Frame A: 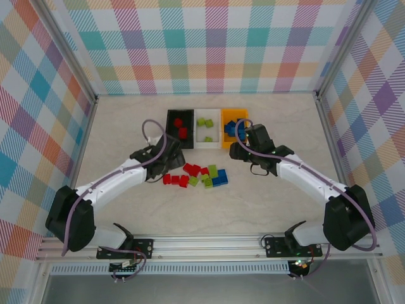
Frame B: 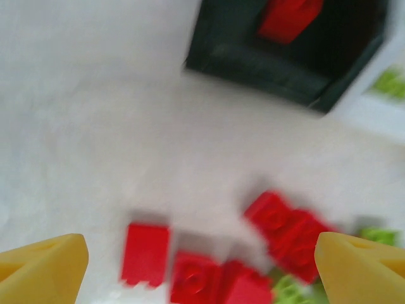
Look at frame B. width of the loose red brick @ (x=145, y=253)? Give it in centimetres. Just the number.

3.0

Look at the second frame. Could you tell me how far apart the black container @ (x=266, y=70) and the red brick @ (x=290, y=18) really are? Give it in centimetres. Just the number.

5.0

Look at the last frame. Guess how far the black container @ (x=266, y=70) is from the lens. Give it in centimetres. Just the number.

18.1

